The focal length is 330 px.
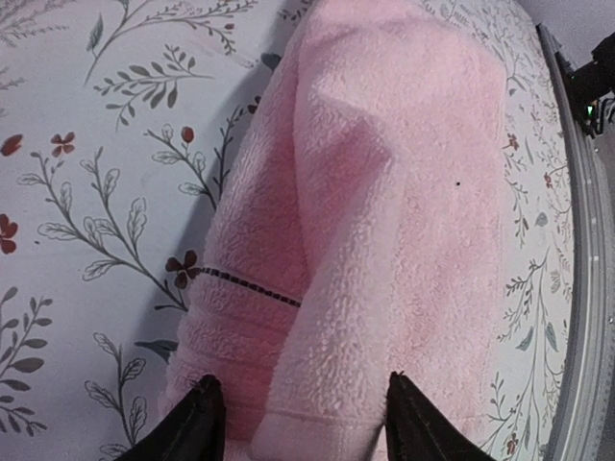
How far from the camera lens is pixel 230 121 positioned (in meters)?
0.141

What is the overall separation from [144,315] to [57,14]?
16.6 centimetres

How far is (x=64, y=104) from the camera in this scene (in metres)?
0.112

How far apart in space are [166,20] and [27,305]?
152 millimetres

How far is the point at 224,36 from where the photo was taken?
6.02 inches

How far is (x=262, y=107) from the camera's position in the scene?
0.141 meters

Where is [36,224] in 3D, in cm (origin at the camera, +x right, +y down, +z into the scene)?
(-10.4, -0.1, 9.8)

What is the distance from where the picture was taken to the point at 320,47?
0.461 feet

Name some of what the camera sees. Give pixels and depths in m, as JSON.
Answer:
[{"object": "towel", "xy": [384, 192], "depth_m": 0.094}]

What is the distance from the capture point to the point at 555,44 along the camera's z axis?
47.9cm

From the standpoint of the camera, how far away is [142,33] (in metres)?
0.135

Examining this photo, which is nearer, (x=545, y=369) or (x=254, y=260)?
(x=254, y=260)

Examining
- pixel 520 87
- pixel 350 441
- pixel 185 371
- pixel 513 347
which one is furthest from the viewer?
pixel 520 87

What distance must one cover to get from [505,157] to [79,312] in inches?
11.57

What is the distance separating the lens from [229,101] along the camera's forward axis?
0.144 metres

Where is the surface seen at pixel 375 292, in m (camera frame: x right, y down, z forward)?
(0.018, 0.017, 0.083)

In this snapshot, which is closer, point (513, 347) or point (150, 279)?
point (150, 279)

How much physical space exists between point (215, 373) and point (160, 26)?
0.545ft
